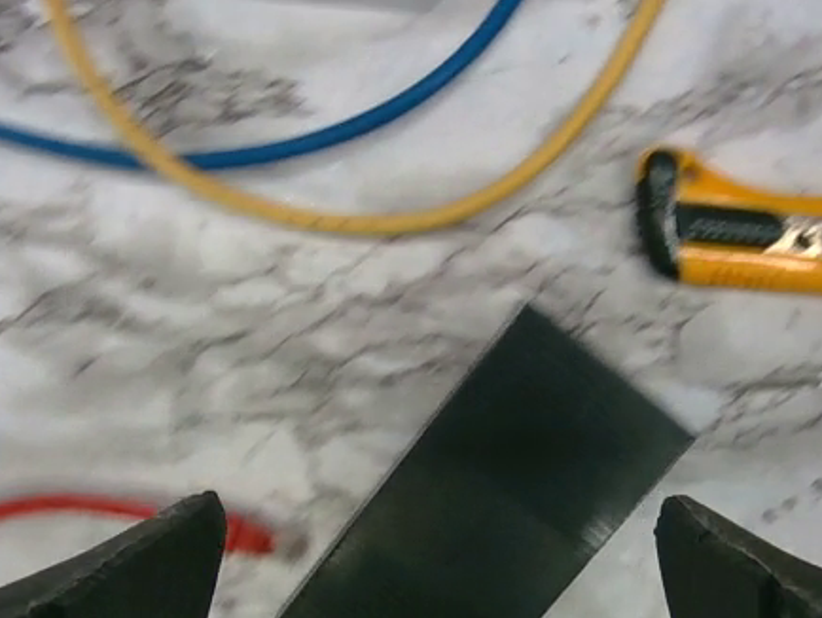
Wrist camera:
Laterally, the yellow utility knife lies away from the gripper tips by 3.2 inches to the right.
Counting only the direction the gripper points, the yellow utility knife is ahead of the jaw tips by 4.0 inches.
